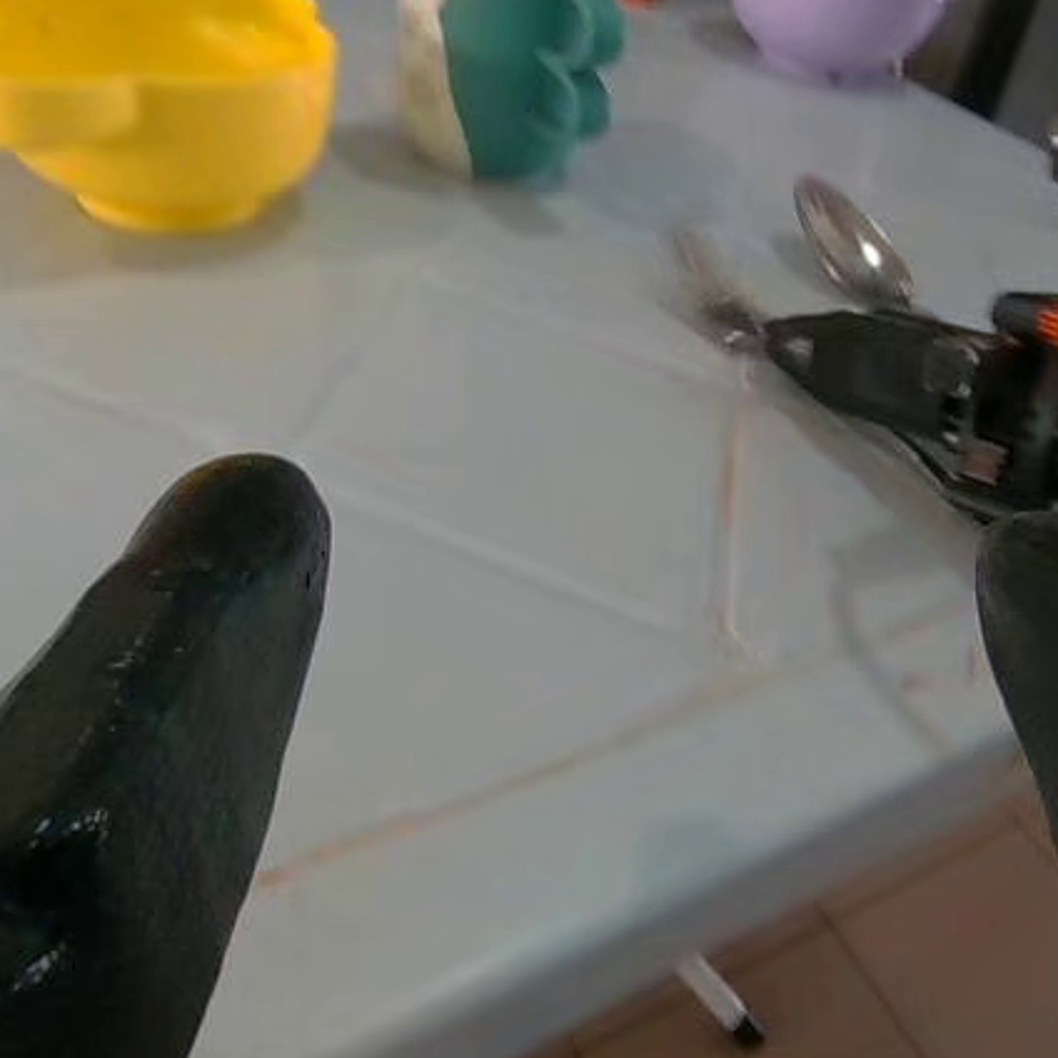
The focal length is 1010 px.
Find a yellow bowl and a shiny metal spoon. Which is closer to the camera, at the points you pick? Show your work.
Yellow bowl: at (170, 98), depth ≈ 27.3 cm
Shiny metal spoon: at (859, 258), depth ≈ 37.7 cm
Compare the depths: 27.3 < 37.7
Closer to the camera: yellow bowl
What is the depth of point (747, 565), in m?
0.245
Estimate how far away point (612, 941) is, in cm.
16.5
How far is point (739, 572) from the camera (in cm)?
24.3
